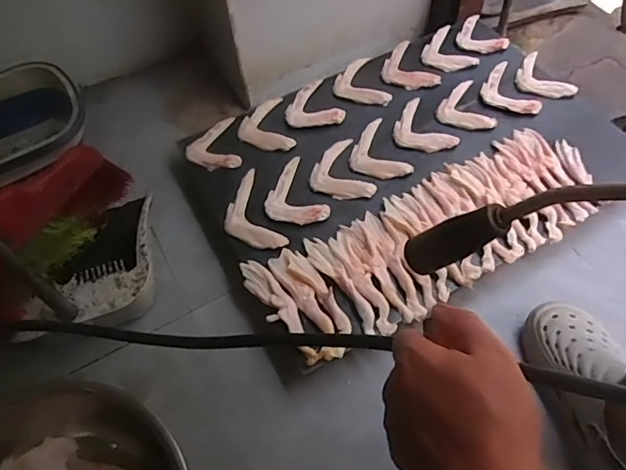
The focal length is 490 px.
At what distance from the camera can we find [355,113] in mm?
909

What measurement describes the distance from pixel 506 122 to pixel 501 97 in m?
0.052

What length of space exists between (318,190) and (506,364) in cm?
56.8

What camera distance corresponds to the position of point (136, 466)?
642 millimetres

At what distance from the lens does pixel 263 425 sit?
2.199ft

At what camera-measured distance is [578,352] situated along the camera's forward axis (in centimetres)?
65.4

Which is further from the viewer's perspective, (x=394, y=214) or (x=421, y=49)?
(x=421, y=49)

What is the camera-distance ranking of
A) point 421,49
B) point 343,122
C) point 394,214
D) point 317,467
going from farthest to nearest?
1. point 421,49
2. point 343,122
3. point 394,214
4. point 317,467

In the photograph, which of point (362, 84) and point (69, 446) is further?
point (362, 84)

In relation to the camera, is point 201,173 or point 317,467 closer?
point 317,467

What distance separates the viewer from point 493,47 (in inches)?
38.37

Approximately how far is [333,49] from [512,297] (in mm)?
640

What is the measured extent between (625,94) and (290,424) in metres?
1.005

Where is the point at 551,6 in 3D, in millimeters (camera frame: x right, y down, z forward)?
(601, -574, 1228)

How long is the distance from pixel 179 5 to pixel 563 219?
2.971 ft

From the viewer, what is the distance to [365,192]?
0.807 m

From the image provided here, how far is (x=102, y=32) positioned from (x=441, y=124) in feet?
2.482

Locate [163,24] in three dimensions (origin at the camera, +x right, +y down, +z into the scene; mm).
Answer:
(-334, -472, 1096)

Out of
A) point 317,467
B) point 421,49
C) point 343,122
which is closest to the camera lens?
point 317,467

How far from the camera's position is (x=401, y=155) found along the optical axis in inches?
32.94

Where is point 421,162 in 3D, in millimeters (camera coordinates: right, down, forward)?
(184, -123, 830)

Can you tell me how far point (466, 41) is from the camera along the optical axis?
987 millimetres

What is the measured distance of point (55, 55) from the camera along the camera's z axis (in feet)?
3.428
